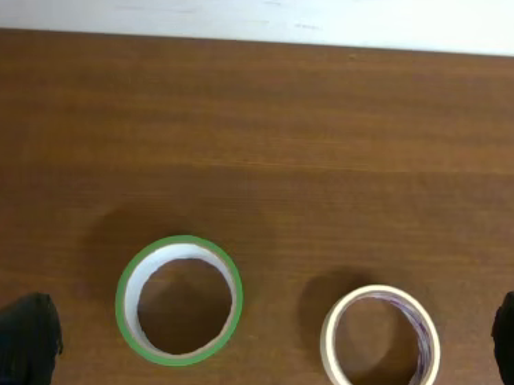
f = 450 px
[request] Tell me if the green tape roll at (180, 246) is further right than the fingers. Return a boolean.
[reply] false
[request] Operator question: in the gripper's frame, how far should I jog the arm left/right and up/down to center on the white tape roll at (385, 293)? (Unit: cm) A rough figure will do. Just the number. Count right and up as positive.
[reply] [+9, -19]
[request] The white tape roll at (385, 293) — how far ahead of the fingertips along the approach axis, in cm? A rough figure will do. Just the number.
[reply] 21
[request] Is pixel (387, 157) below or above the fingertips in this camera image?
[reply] above
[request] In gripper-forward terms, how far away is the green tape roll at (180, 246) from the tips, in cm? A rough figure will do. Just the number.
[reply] 20
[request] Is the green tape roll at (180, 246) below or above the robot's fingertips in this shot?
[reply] above
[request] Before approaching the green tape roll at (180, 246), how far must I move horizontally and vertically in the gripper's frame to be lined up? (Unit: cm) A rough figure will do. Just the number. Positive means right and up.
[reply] [-7, -13]
